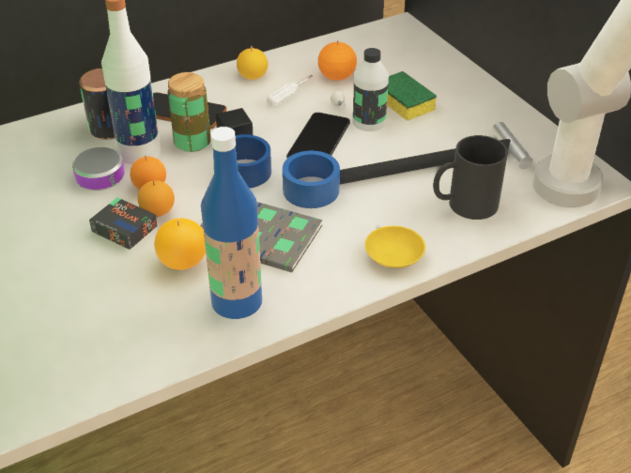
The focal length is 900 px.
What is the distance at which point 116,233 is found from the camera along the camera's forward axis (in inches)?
55.83

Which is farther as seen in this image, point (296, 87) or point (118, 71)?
point (296, 87)

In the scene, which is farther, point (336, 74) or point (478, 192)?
point (336, 74)

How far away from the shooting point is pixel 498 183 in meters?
1.443

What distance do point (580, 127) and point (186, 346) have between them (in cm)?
69.8

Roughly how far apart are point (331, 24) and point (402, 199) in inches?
28.26

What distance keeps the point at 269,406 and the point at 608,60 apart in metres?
1.226

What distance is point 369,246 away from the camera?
141.2cm

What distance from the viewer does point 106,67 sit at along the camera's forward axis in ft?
4.841

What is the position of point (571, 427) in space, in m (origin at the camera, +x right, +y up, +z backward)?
(0.557, -0.416, -1.972)

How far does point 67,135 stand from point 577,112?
0.899 meters

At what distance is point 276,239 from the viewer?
1426 millimetres

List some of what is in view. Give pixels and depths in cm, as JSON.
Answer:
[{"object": "box", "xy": [123, 222], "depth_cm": 143.3}, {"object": "screwdriver", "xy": [284, 93], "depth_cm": 172.9}, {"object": "bottle", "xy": [370, 92], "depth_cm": 161.1}]

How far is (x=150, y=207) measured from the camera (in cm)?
145.3

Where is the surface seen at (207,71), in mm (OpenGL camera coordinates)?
(-217, 333, -1824)

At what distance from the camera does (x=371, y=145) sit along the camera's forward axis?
1634 mm

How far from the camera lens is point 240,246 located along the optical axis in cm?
122.4

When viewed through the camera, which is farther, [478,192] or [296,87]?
[296,87]
